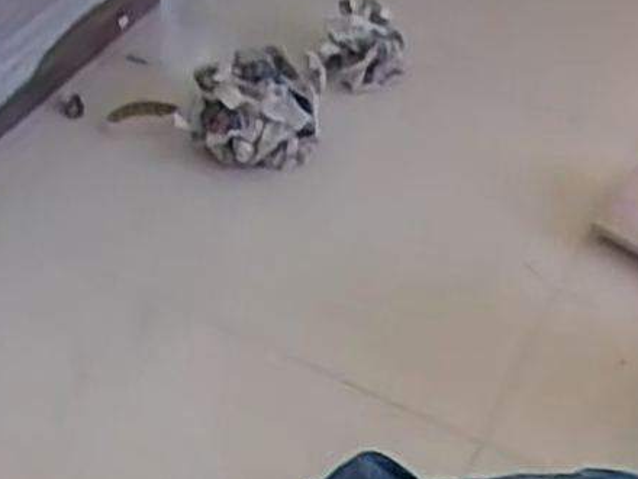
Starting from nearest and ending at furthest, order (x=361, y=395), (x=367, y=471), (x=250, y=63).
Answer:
(x=367, y=471)
(x=361, y=395)
(x=250, y=63)

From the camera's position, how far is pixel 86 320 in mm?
1298

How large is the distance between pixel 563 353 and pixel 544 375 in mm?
34

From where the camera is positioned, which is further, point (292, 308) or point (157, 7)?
point (157, 7)

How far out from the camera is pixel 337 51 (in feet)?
5.205

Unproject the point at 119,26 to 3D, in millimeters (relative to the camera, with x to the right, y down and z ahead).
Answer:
(-292, -311, 1609)

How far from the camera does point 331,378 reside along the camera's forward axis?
1284 millimetres

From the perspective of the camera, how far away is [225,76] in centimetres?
140.9

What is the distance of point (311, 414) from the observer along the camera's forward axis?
4.234 ft

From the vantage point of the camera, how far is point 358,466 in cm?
96.9

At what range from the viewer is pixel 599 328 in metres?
1.311

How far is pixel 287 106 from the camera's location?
4.555 ft

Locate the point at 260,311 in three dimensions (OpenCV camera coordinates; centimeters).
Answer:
(-6.9, 8.5, 129.2)

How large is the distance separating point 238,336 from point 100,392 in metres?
0.184

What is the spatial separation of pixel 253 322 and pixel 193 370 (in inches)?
3.66

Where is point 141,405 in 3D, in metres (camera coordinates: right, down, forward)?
(-0.213, 0.199, 1.304)

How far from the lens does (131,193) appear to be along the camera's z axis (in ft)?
5.051

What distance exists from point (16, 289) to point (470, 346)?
54.5 centimetres

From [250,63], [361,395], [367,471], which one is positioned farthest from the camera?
[250,63]

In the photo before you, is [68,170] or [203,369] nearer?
[203,369]

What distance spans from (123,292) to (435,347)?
37.8 cm

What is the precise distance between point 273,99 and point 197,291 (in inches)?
10.90

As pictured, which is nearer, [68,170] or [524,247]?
[524,247]
